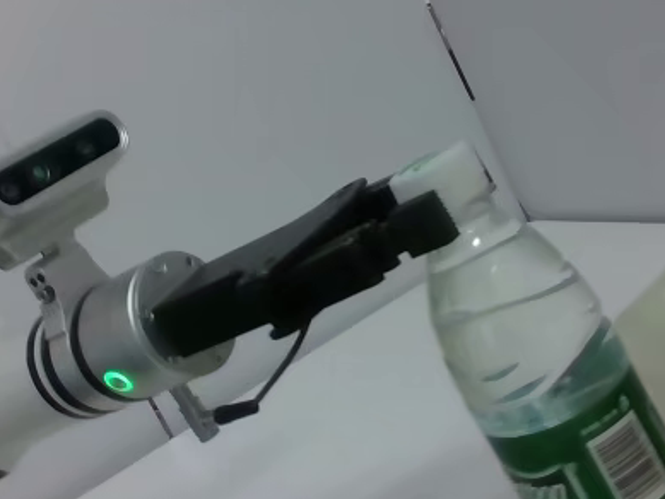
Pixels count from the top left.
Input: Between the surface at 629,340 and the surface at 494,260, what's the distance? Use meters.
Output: Around 0.203 metres, point to point.
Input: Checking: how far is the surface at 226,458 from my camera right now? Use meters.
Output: It's 0.805 metres away.
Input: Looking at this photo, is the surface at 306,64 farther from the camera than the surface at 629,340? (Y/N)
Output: Y
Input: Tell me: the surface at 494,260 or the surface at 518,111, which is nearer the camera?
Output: The surface at 494,260 is in front.
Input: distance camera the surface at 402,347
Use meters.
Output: 0.852 metres, roughly.
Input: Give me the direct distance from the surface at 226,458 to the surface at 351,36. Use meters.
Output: Around 0.402 metres.
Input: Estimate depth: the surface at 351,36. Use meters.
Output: Approximately 0.956 metres.
